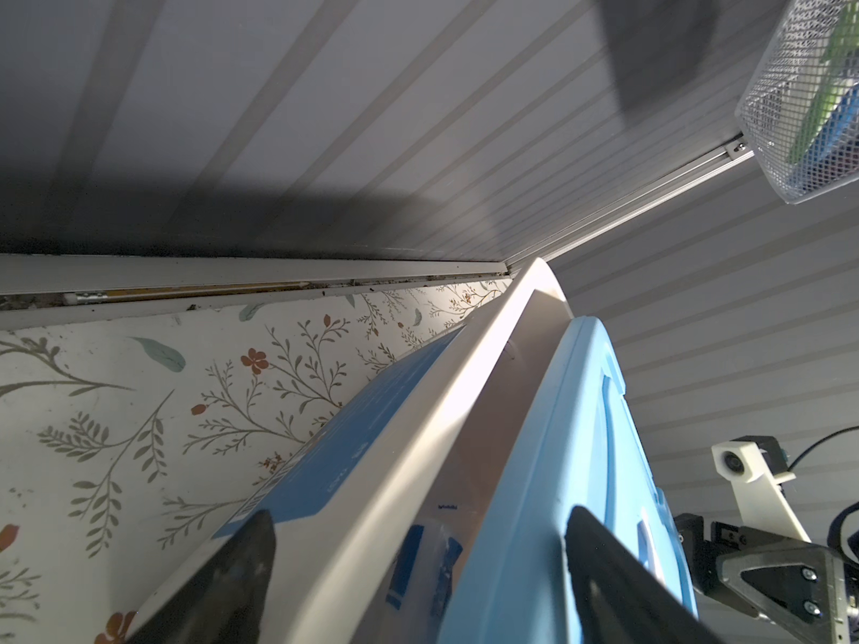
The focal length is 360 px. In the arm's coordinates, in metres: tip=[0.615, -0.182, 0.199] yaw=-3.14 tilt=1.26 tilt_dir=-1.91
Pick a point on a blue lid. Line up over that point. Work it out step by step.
Blue lid: pixel (577, 461)
Where the gripper would land: (173, 574)
Gap right in the image ~ 0.060 m
Gap up in the image ~ 0.025 m
Image right, in the arm's axes = (cos(yaw), sin(yaw)) = (cos(-3.14), sin(-3.14)) = (-1.000, -0.002)
Image up, in the arm's axes = (-sin(yaw), cos(yaw)) = (0.002, -1.000)
Move = gap right * image right + gap up * image up = 0.060 * (-1.000, -0.002) + 0.025 * (0.002, -1.000) = (-0.060, -0.025) m
Target = tip + move = (0.615, -0.182) + (-0.060, -0.025) = (0.555, -0.207) m
Length of the move = sqrt((-0.060)**2 + (-0.025)**2) = 0.065 m
Lined up already (within 0.02 m)? 0.065 >= 0.02, so no
